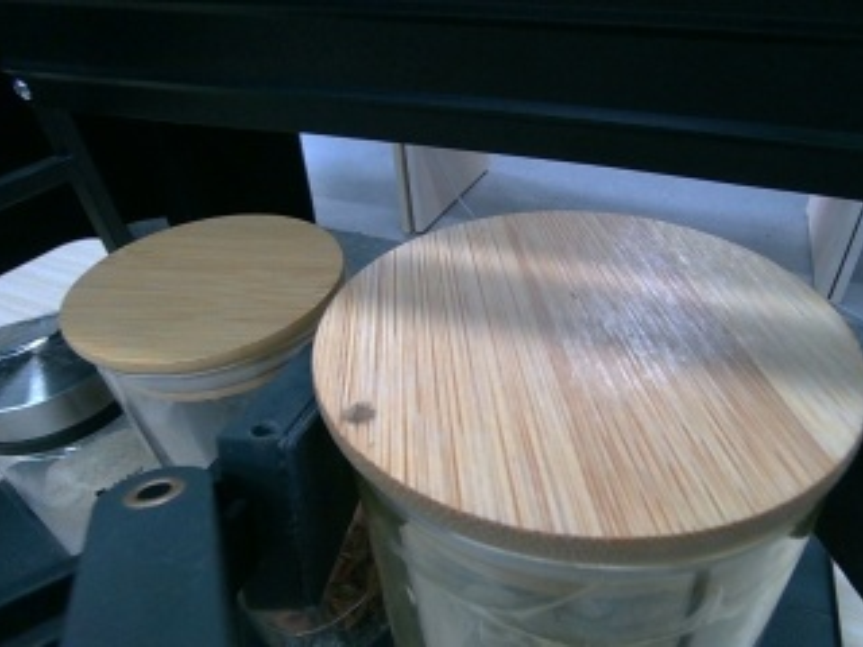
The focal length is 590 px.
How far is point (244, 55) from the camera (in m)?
0.228
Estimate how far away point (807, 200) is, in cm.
202.6
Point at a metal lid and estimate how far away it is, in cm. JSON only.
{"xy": [25, 389], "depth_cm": 18.8}
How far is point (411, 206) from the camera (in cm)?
172.0
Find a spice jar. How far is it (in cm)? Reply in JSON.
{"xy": [192, 314], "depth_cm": 13.8}
